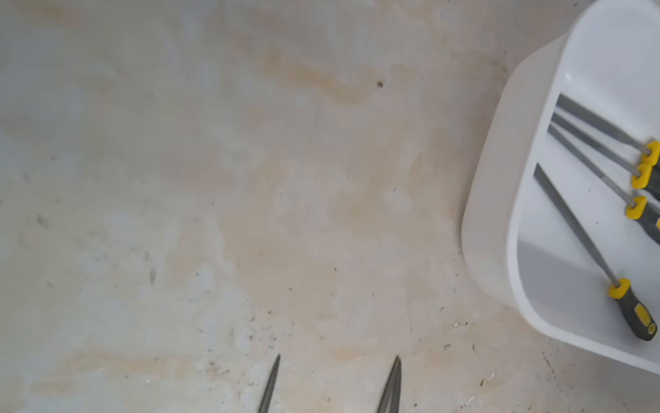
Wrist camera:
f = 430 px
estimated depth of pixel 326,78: 22.5 centimeters
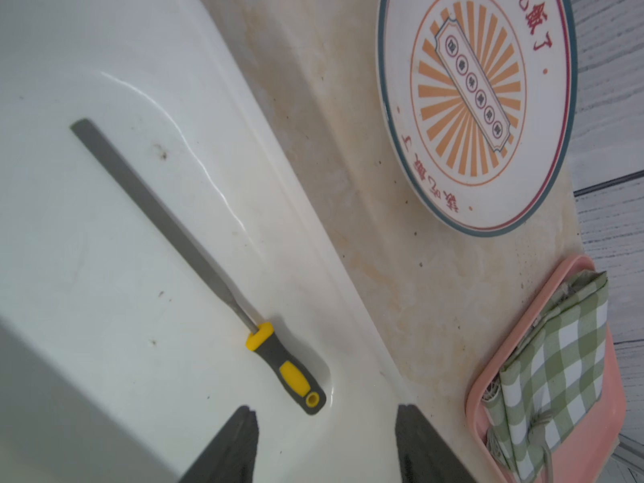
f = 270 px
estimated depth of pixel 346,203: 16.9 centimeters
